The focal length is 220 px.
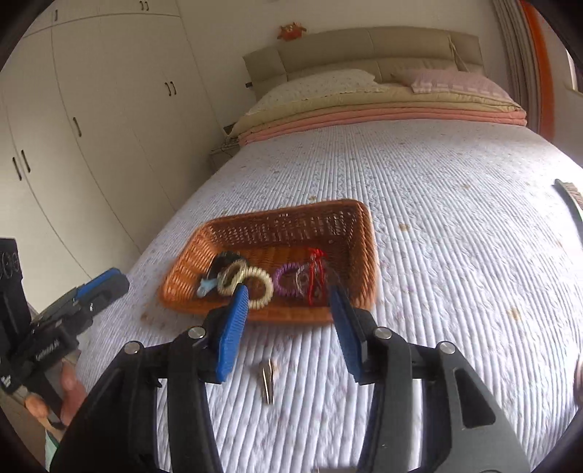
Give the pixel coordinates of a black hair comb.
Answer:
[572, 202]

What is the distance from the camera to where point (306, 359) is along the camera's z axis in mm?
221

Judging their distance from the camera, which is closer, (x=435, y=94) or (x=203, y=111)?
(x=435, y=94)

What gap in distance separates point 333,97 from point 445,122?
55.8cm

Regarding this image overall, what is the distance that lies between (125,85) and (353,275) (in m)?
1.622

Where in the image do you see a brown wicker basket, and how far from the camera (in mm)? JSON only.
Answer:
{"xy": [255, 225], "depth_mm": 366}

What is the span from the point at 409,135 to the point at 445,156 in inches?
8.91

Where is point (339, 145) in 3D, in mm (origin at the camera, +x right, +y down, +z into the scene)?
(170, -317, 724)

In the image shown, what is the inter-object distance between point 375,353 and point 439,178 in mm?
494

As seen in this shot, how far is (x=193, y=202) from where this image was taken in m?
0.674

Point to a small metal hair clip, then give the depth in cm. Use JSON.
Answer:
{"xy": [268, 378], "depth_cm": 20.8}

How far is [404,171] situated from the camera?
47.9 cm

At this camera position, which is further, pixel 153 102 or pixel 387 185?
pixel 153 102

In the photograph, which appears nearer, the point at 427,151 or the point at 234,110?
the point at 427,151

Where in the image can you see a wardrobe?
(91, 120)

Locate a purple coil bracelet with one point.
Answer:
[286, 278]

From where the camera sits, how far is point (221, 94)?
166.0cm

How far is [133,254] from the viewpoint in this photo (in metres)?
1.070

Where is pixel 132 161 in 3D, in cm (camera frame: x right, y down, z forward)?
(-94.7, -45.4, 104.5)

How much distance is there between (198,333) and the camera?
7.2 cm

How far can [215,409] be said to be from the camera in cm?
19.0

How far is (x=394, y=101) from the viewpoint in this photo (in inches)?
33.36
